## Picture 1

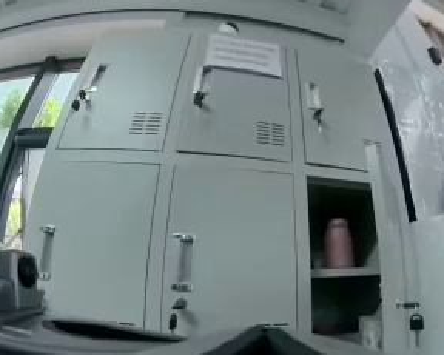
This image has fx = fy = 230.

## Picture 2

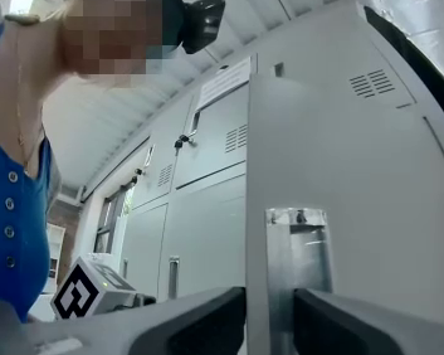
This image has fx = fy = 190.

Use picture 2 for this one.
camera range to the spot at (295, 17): 120 cm
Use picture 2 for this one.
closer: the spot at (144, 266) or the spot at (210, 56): the spot at (144, 266)
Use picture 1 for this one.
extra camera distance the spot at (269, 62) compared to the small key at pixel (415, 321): 42 cm
